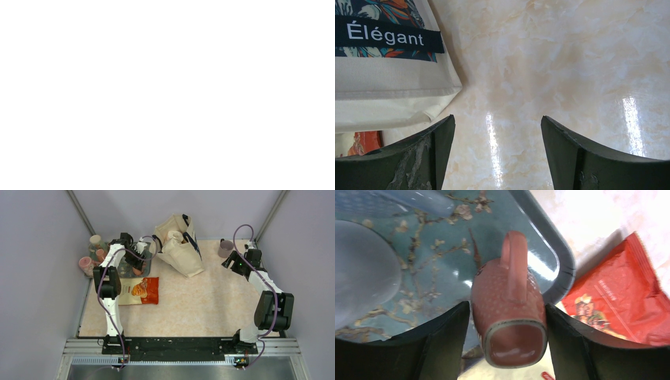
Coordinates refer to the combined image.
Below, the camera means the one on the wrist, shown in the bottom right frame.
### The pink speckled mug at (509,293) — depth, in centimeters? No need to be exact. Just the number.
10

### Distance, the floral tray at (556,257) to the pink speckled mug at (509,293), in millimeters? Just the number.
102

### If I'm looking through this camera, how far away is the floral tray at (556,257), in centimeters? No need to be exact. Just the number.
18

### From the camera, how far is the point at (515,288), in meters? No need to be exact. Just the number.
0.10

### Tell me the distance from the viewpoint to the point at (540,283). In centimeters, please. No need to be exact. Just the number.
19

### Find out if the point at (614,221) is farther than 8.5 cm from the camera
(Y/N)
Y

